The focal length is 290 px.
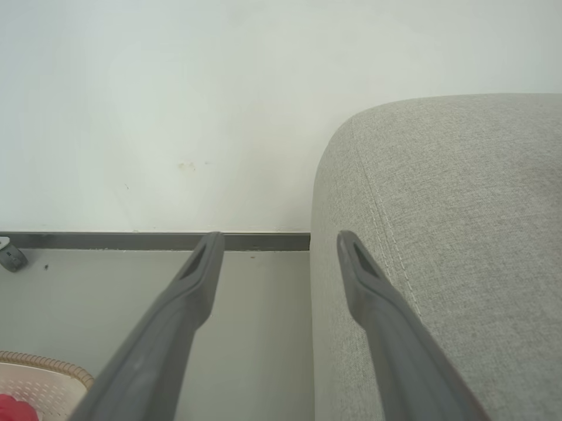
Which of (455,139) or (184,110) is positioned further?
(184,110)

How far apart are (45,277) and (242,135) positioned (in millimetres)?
537

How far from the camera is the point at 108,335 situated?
494 mm

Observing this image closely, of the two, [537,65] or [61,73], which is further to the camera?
[61,73]

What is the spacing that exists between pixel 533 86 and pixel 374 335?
19.46 inches

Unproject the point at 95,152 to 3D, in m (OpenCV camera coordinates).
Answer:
(-0.331, -0.104, 0.526)

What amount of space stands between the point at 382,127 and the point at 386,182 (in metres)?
0.095

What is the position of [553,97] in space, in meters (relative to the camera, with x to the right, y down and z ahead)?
(0.285, -0.119, 0.282)

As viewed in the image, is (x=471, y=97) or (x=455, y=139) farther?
(x=471, y=97)

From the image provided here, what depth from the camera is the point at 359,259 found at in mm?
93

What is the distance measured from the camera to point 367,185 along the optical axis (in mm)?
229

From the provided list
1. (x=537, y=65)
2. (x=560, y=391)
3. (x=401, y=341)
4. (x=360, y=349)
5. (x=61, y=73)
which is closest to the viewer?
(x=401, y=341)

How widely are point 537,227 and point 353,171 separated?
14.6cm

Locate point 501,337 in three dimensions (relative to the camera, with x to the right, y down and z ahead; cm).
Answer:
(9.1, 5.2, 10.7)

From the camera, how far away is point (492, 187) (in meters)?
0.169

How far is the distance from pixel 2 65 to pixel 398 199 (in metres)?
0.614

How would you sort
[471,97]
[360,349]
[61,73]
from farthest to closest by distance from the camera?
[61,73]
[471,97]
[360,349]

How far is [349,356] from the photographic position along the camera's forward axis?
15.7 centimetres

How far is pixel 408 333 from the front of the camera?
6.5 centimetres

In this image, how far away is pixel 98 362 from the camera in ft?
1.490

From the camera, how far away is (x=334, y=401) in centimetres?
16.2

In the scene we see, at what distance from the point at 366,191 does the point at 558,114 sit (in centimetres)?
18.4

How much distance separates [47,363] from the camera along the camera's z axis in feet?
1.014
